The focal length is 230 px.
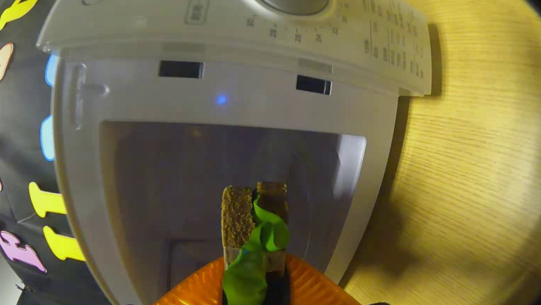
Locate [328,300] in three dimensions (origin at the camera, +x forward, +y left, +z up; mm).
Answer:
(76, -26, -71)

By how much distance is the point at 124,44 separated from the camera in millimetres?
75

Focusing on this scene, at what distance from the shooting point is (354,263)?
0.21 m

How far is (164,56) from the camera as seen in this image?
3.66 inches

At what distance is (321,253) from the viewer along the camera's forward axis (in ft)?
0.62

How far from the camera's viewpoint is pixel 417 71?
0.12m

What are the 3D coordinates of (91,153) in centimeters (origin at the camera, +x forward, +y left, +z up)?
(9.5, 9.3, 0.1)

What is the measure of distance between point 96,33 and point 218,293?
141 millimetres

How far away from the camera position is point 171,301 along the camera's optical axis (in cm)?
7.2

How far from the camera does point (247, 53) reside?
3.78 inches

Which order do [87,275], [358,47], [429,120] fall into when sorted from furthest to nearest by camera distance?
[87,275]
[429,120]
[358,47]

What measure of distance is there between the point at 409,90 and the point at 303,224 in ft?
0.49

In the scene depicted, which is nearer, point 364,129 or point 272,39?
point 272,39

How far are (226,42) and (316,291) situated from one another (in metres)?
0.13

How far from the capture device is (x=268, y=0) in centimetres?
7.6

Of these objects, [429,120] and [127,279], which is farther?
[429,120]

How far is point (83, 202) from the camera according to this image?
98mm

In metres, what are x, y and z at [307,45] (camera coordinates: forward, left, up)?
(0.092, -0.017, 0.055)

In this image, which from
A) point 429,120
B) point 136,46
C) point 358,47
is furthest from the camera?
point 429,120

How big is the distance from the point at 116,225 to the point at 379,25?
0.677 feet

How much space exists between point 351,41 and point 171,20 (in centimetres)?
8.3

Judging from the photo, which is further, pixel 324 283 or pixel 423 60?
pixel 423 60

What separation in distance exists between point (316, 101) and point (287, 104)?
0.02 meters
